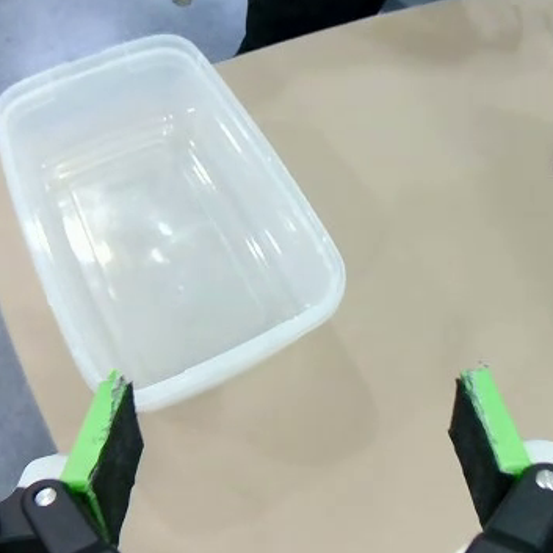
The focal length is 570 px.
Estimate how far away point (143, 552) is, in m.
0.404
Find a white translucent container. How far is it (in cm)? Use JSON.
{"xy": [188, 260], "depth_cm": 53.3}
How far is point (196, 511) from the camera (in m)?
0.429
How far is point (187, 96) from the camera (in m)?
0.565
